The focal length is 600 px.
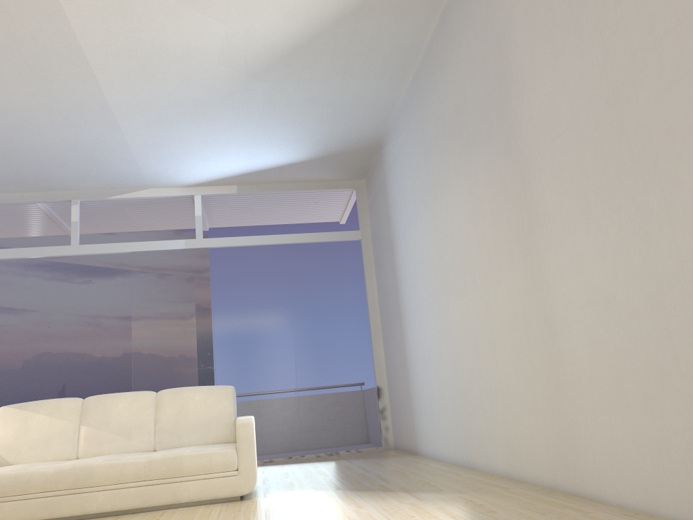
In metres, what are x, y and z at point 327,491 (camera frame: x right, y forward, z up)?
(-0.13, 4.25, -1.64)

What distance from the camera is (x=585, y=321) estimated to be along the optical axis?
3002 millimetres

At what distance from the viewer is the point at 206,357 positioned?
7.49 m

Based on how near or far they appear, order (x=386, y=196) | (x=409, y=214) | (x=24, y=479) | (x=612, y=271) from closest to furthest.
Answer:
(x=612, y=271), (x=24, y=479), (x=409, y=214), (x=386, y=196)

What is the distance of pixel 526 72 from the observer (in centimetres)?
346

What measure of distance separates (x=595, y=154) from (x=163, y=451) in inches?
139

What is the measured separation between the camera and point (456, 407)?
198 inches

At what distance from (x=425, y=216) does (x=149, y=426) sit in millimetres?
2997

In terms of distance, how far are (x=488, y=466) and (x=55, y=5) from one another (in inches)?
181

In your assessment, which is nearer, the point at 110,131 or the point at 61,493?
the point at 61,493

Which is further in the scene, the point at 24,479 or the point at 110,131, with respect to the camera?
the point at 110,131

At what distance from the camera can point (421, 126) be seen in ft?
18.2

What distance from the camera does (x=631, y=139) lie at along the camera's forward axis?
2.57 metres

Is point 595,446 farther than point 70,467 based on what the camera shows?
No

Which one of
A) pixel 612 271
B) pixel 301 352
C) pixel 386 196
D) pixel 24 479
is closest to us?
pixel 612 271

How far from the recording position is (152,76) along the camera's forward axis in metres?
5.35

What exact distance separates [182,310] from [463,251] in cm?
425

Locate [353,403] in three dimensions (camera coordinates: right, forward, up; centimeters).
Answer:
(9, 761, -181)

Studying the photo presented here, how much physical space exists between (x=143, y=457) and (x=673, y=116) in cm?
383

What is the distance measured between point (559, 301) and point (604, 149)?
2.88 ft

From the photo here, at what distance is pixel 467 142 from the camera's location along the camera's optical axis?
14.6ft

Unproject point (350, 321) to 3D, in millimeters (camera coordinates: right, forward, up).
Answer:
(49, 7860, -811)

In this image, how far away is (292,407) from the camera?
7488 mm
